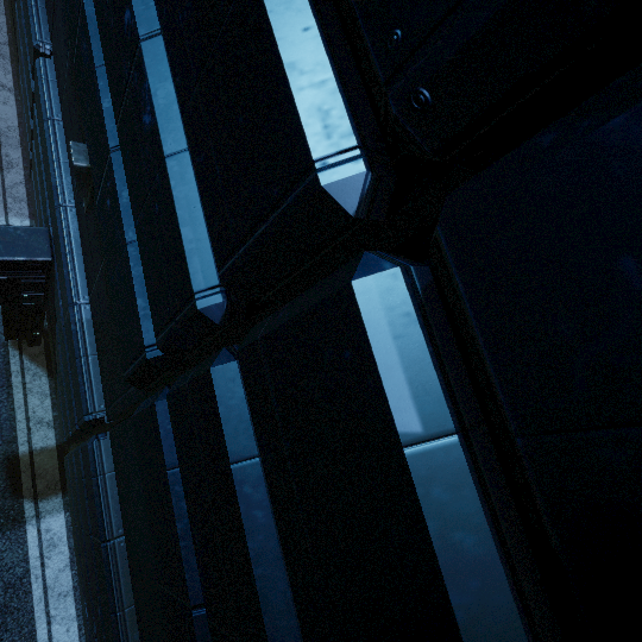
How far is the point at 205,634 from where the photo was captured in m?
2.09

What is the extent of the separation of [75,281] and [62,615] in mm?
7982

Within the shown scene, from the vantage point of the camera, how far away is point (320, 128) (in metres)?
1.04

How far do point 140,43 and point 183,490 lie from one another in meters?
2.42

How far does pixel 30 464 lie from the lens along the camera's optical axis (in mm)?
8754

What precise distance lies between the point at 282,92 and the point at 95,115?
2.68 m

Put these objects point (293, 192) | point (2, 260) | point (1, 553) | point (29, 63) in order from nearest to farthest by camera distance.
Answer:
point (293, 192) → point (2, 260) → point (29, 63) → point (1, 553)

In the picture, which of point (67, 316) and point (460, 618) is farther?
point (67, 316)

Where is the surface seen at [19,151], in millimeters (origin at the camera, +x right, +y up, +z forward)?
(-8715, 4906, 10743)

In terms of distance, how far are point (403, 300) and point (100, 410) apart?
5067 millimetres

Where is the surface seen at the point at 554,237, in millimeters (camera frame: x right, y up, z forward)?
(367, 133, 604)

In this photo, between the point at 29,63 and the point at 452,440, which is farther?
the point at 29,63

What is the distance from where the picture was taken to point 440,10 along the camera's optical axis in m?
0.71

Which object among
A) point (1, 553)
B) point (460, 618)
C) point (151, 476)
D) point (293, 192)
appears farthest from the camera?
point (1, 553)

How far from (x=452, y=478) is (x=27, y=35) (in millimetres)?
9385

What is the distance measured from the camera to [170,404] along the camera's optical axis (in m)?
2.11

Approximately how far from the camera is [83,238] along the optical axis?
16.3 ft

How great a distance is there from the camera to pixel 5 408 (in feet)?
28.9

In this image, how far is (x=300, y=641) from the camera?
1.44 m

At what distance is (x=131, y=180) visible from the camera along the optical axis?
92.4 inches

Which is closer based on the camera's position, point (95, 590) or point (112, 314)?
point (112, 314)

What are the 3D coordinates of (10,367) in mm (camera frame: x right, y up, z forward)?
(-7527, -1126, 9078)

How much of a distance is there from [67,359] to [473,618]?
251 inches
